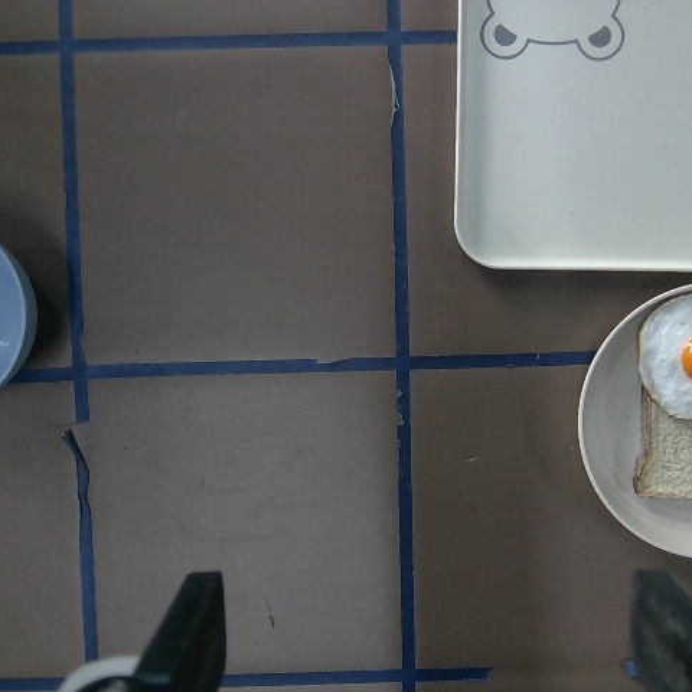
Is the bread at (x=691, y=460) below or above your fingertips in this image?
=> Above.
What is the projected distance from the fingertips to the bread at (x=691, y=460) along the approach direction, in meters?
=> Around 0.319 m.
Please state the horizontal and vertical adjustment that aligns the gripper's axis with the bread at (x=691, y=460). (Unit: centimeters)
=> Right 22.1 cm / down 5.8 cm.
